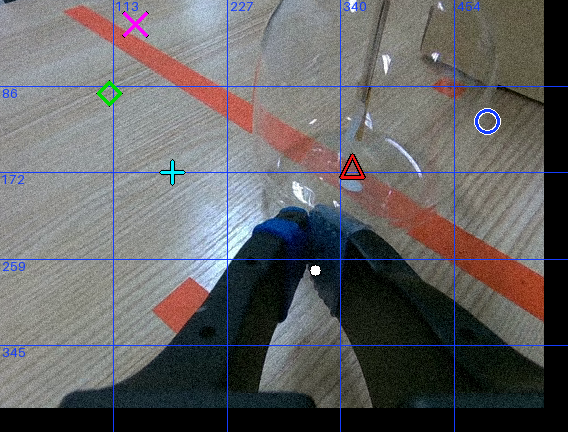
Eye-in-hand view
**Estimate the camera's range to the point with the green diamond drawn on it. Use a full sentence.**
The point with the green diamond drawn on it sits 247 mm from the camera.

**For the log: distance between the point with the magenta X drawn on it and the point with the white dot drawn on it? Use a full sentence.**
A string stretched from the point with the magenta X drawn on it to the point with the white dot drawn on it would measure 294 mm.

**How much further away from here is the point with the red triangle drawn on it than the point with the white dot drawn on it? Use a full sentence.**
Compared with the point with the white dot drawn on it, the point with the red triangle drawn on it is farther from the lens by 58 mm.

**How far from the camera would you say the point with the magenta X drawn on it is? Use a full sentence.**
The camera depth at the point with the magenta X drawn on it is 315 mm.

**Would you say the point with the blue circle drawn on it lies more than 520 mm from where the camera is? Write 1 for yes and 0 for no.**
0

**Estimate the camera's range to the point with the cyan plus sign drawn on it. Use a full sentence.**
The range from the camera to the point with the cyan plus sign drawn on it is 196 mm.

